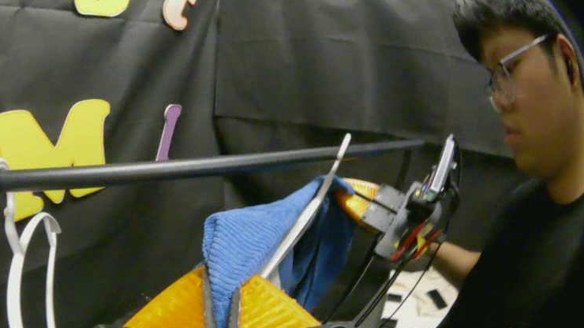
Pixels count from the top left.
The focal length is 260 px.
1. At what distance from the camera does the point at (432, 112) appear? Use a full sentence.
Seen from the camera, the point at (432, 112) lies at a depth of 793 mm.
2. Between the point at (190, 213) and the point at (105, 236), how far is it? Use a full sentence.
The distance of the point at (105, 236) from the point at (190, 213) is about 447 mm.
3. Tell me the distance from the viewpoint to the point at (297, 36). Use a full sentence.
The point at (297, 36) is at a depth of 846 mm.
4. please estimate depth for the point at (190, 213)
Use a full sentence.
In this image, the depth of the point at (190, 213) is roughly 999 mm.
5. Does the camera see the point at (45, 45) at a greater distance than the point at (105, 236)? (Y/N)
N
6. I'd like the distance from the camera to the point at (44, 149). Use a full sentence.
Seen from the camera, the point at (44, 149) lies at a depth of 351 mm.
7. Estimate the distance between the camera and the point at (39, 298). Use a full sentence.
Measured from the camera, the point at (39, 298) is 315 mm away.
